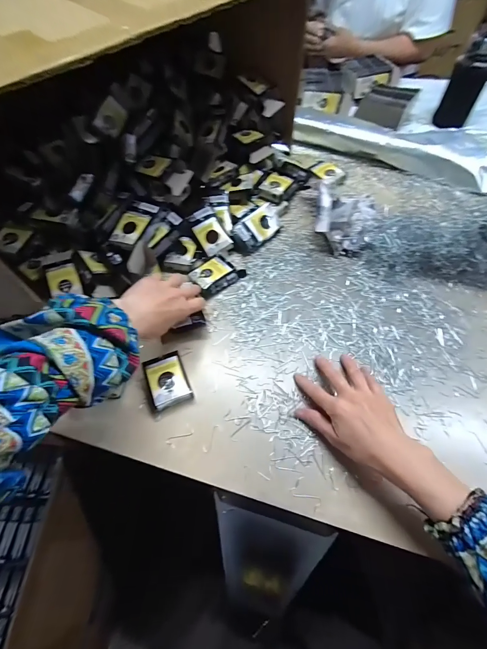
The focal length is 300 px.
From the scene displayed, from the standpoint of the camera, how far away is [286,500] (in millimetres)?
359

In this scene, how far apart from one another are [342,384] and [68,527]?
44.8 centimetres

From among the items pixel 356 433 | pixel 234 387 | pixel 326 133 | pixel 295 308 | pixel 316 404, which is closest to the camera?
pixel 356 433

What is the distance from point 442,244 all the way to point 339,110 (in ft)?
1.727

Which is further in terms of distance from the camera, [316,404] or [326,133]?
[326,133]

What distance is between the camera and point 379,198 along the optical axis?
65.6 cm

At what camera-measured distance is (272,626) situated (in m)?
0.442

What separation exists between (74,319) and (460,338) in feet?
1.671

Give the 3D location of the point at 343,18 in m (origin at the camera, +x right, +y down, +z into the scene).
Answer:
(0.308, -0.940, 0.932)

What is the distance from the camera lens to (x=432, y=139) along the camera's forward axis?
0.654 meters

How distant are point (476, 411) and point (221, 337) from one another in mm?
362

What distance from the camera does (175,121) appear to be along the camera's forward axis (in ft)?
1.921

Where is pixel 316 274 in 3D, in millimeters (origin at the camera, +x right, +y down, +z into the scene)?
(130, -89, 538)

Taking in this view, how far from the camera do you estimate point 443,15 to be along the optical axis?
85.6 cm

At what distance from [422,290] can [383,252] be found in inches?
3.55

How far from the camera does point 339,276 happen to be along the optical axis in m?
0.532

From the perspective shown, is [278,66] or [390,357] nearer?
[390,357]

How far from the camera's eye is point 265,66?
1.965 ft

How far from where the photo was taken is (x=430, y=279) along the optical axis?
0.512 meters

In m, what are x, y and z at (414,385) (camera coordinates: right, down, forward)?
(0.237, 0.084, 0.421)

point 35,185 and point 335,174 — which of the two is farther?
point 335,174

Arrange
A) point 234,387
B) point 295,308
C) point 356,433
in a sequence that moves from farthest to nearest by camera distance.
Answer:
point 295,308 > point 234,387 > point 356,433

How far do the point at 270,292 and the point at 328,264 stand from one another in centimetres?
12.4
